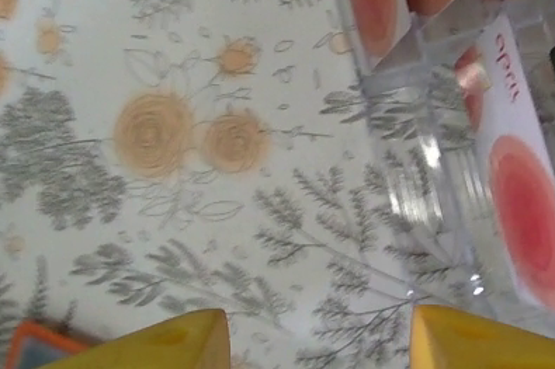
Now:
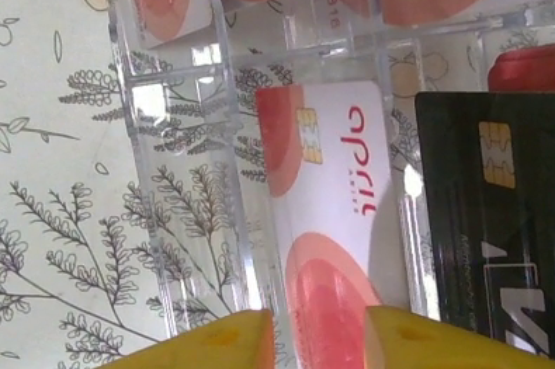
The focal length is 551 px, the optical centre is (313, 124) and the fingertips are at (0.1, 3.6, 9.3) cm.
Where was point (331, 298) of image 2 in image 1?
[517, 181]
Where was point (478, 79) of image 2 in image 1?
out of view
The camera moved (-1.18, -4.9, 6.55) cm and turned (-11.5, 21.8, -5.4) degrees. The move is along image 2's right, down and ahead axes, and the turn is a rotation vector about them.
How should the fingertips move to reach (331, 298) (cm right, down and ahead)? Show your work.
Match in image 1: (517, 181)
Lens distortion: small
Corrected for the turn = (517, 181) rotated by (11.5, -21.8, 5.4) degrees = (297, 77)
Shift in y = 77 − 298 = -221 px
Pixels from centre = 77 − 124 = -47 px
Depth = (focal length × move down − pixels from centre × move ahead) ÷ shift = (551 × (-4.9) − (-47) × 6.55) ÷ (-221) = (-2699.9 − (-307.85)) ÷ (-221) = -2392.05 ÷ (-221) = 10.8 cm
Right of the camera = (x − centre x) × depth ÷ focal length = (331 − 313) × 10.8 ÷ 551 = 0.4 cm
Down from the camera = (y − centre y) × depth ÷ focal length = (298 − 124) × 10.8 ÷ 551 = 3.4 cm
From the fingertips = (right, down, depth) − fingertips = (0.4, 3.4, 10.8) − (0.1, 3.6, 9.3) = (0.3, -0.2, 1.5) cm
If I closed now, would that point be between the fingertips? maybe
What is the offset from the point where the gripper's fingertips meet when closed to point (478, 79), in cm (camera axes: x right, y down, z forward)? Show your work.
Match in image 1: out of view, so can't triangulate
Depth by eye ≈ 9.9 cm
Right of the camera = (x − centre x) × depth ÷ focal length = (478 − 313) × 9.9 ÷ 551 = 3.0 cm
Down from the camera = (y − centre y) × depth ÷ focal length = (79 − 124) × 9.9 ÷ 551 = -0.8 cm
From the fingertips = (right, down, depth) − fingertips = (3.0, -0.8, 9.9) − (0.1, 3.6, 9.3) = (2.9, -4.4, 0.6) cm
If I closed now, would that point be between the fingertips? no
